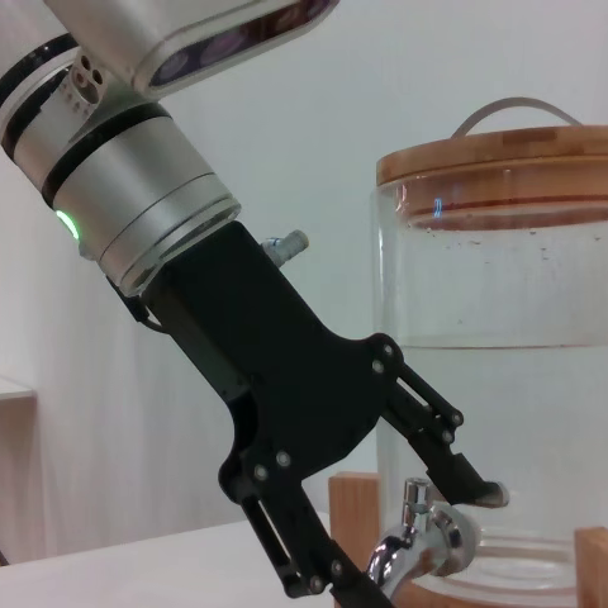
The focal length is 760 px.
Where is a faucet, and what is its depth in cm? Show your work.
Pixel: (436, 541)
Edges: (389, 530), (466, 567)
Span in pixels = sqrt((466 - 389)^2 + (567 - 530)^2) = 85 px
True span: about 3.9 cm
Depth = focal length * true span / span in pixels = 760 * 3.9 / 85 = 34.9 cm
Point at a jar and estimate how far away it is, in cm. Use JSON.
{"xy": [521, 237], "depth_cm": 34.2}
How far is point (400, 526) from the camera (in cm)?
36.1
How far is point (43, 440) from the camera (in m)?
1.669
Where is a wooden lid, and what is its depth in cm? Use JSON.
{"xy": [546, 145], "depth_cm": 32.8}
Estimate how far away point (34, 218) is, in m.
1.614
